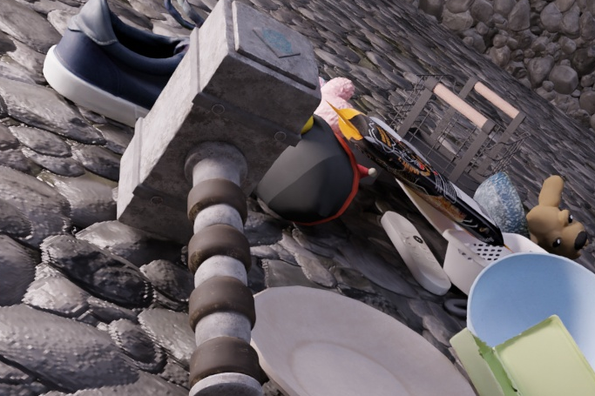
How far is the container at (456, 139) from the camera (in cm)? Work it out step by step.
Edge pixels: (420, 75), (510, 160)
True span ≈ 18.1 cm
Span in pixels = √((510 − 420)² + (160 − 75)²) = 124 px
Focal length ≈ 800 px
Distance from the camera = focal length × true span ÷ span in pixels = 800 × 18.1 ÷ 124 = 116.8 cm
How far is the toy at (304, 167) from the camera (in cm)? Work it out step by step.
Edge pixels: (342, 137), (278, 217)
True span ≈ 9.8 cm
Span in pixels = √((342 − 278)² + (217 − 137)²) = 102 px
Distance from the camera = focal length × true span ÷ span in pixels = 800 × 9.8 ÷ 102 = 76.9 cm
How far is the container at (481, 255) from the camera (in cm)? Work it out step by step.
Edge pixels: (453, 285), (537, 245)
True span ≈ 10.2 cm
Span in pixels = √((537 − 453)² + (285 − 245)²) = 93 px
Distance from the camera = focal length × true span ÷ span in pixels = 800 × 10.2 ÷ 93 = 87.7 cm
